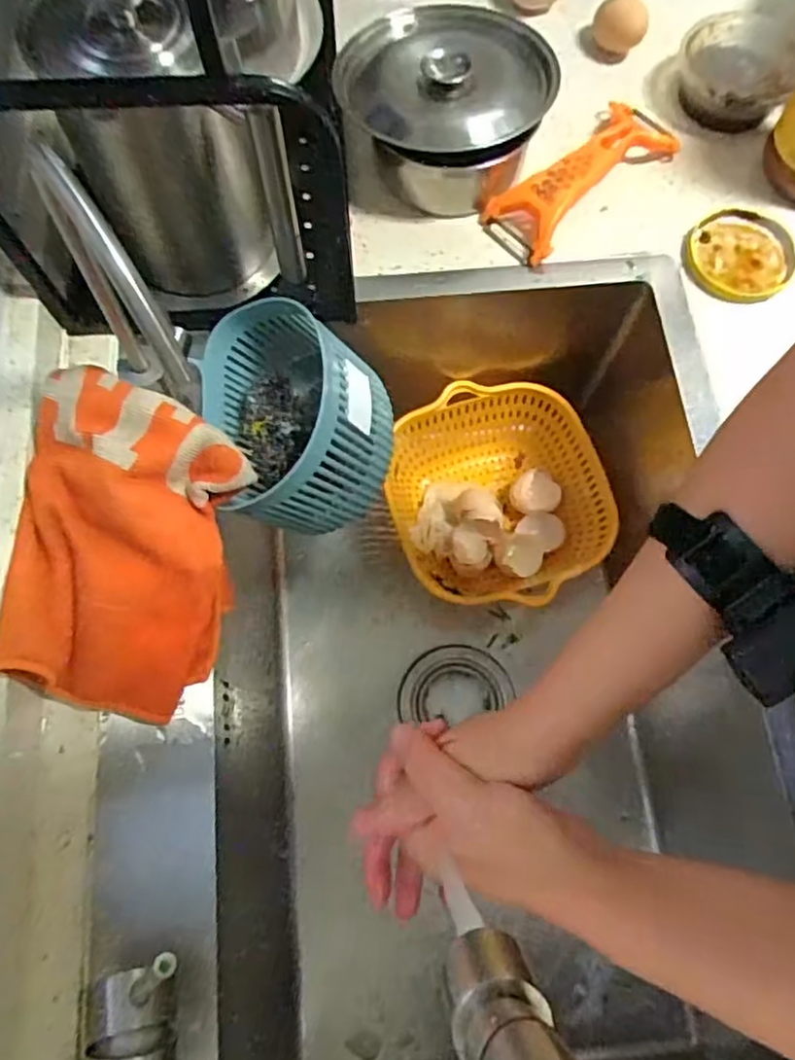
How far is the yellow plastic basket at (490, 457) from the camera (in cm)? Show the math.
Edge pixels: (384, 497), (614, 497)
Physical size ~ 22.3 cm
Size in pixels = 614 - 384 = 230 px
Focal length ~ 680 px
Depth = focal length * physical size / size in pixels = 680 * 22.3 / 230 = 65.9 cm
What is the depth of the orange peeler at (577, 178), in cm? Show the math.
Edge pixels: (513, 234), (652, 121)
Physical size ~ 14.7 cm
Size in pixels = sqrt((652 - 513)**2 + (234 - 121)**2) = 179 px
Depth = focal length * physical size / size in pixels = 680 * 14.7 / 179 = 55.8 cm
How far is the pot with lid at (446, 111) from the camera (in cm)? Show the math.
Edge pixels: (333, 85), (560, 85)
Physical size ~ 18.5 cm
Size in pixels = 560 - 333 = 227 px
Depth = focal length * physical size / size in pixels = 680 * 18.5 / 227 = 55.4 cm
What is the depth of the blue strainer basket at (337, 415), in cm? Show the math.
Edge pixels: (296, 301), (296, 531)
Physical size ~ 17.5 cm
Size in pixels = 531 - 301 = 230 px
Depth = focal length * physical size / size in pixels = 680 * 17.5 / 230 = 51.7 cm
